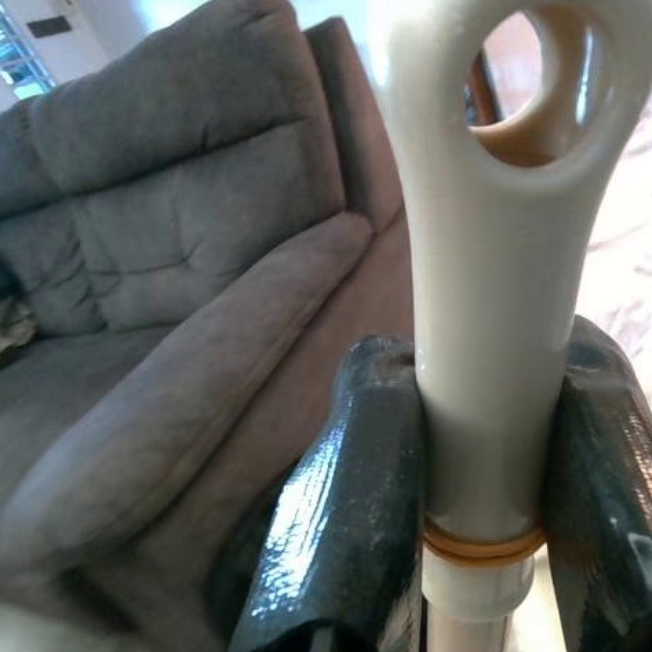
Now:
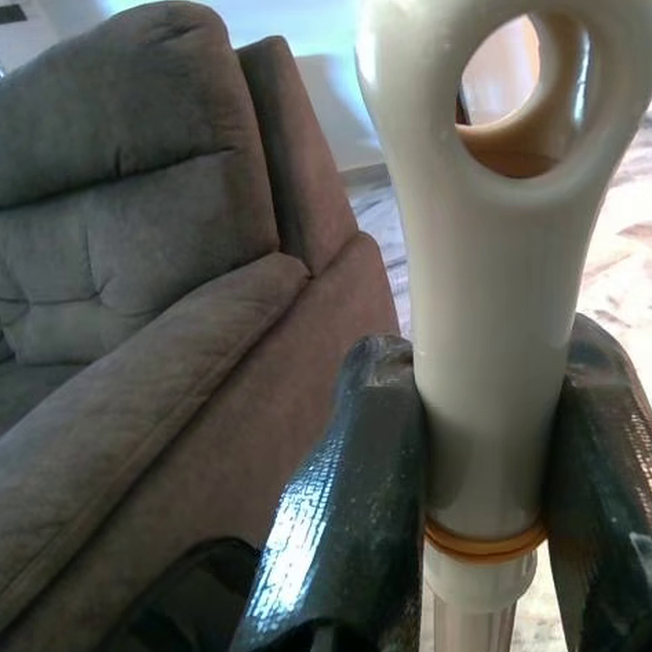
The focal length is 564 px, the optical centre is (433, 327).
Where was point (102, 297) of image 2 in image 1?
[191, 261]
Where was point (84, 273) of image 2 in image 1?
[174, 241]
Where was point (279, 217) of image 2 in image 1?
[345, 181]
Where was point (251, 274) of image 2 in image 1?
[327, 231]
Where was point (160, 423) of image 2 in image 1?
[265, 354]
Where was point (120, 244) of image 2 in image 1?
[208, 211]
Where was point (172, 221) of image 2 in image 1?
[256, 186]
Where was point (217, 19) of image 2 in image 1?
[288, 4]
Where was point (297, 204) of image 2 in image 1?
[360, 169]
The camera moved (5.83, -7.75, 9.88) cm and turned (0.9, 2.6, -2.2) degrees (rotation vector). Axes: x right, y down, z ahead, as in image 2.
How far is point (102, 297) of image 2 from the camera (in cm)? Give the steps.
Same point in image 1: (191, 261)
Lens distortion: small
Without the rotation = (191, 261) rotated by (-0.9, -2.6, 2.2) degrees = (163, 259)
Disparity in x = 163 - 102 = 61 px
Pixels from centre = 163 - 433 = -270 px
Depth = (focal length * move right - pixels from centre * move ahead) / disparity = (564 * 5.83 - (-270) * 9.88) / 61 = (3288.12 - (-2667.6)) / 61 = 5955.72 / 61 = 97.6 cm
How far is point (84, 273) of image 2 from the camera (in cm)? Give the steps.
Same point in image 1: (174, 241)
Lens distortion: small
Without the rotation = (174, 241) rotated by (-0.9, -2.6, 2.2) degrees = (146, 238)
Disparity in x = 146 - 84 = 62 px
Pixels from centre = 146 - 433 = -287 px
Depth = (focal length * move right - pixels from centre * move ahead) / disparity = (564 * 5.83 - (-287) * 9.88) / 62 = (3288.12 - (-2835.56)) / 62 = 6123.68 / 62 = 98.8 cm
